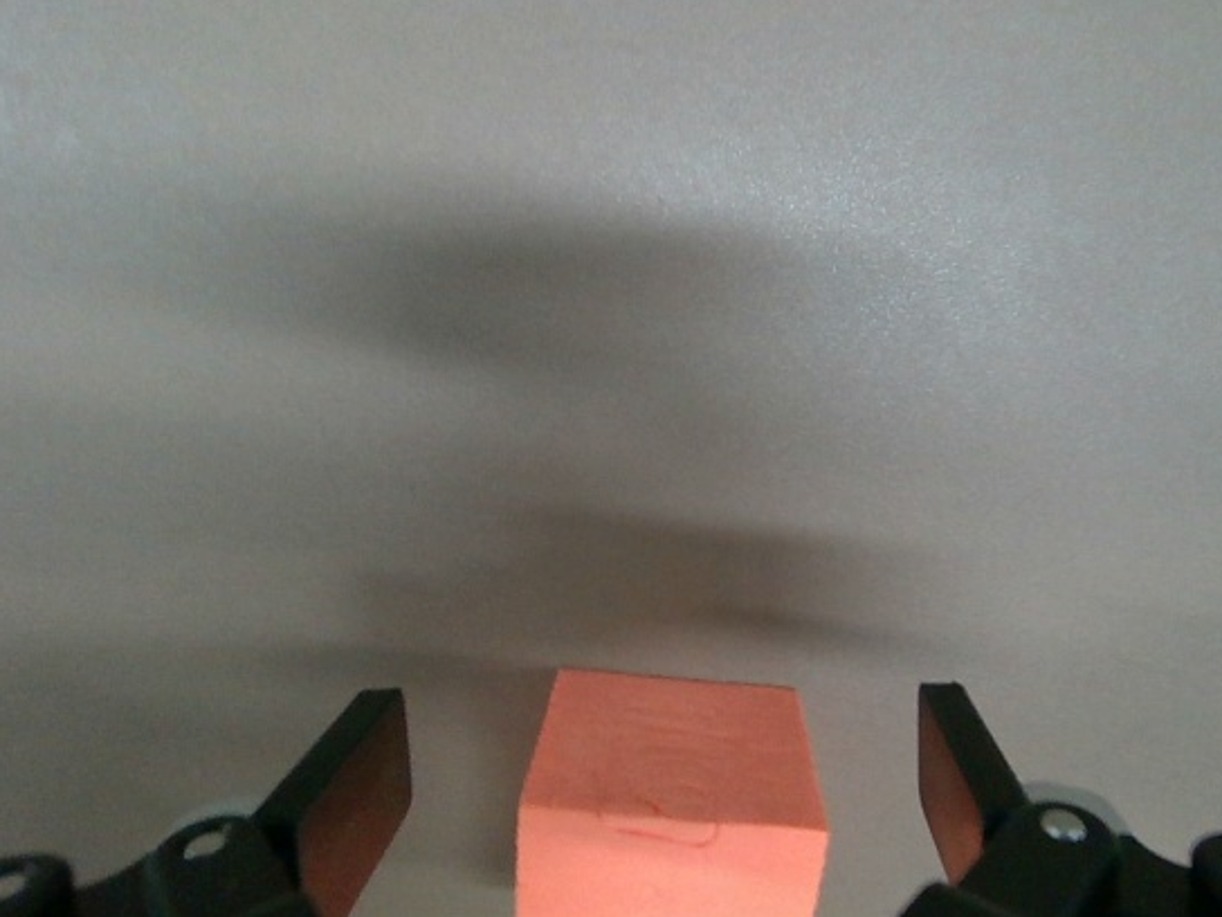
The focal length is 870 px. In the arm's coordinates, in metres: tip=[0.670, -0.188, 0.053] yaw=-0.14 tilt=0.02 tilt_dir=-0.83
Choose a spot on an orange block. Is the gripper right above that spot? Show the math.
Orange block: pixel (668, 796)
Going straight down, the gripper lands at: (673, 591)
Gap right in the picture ~ -0.001 m
Gap up in the picture ~ -0.028 m
Picture right, in the arm's axes = (cos(yaw), sin(yaw)) = (cos(-0.14), sin(-0.14)) = (0.990, -0.140)
Picture up, in the arm's axes = (-sin(yaw), cos(yaw)) = (0.140, 0.990)
Move = gap right * picture right + gap up * picture up = -0.001 * (0.990, -0.140) + (-0.028) * (0.140, 0.990) = (-0.005, -0.028) m
Target = tip + move = (0.670, -0.188) + (-0.005, -0.028) = (0.665, -0.216) m
Length of the move = sqrt((-0.005)**2 + (-0.028)**2) = 0.028 m
Lined up (within 0.02 m)? 0.028 >= 0.02, so no
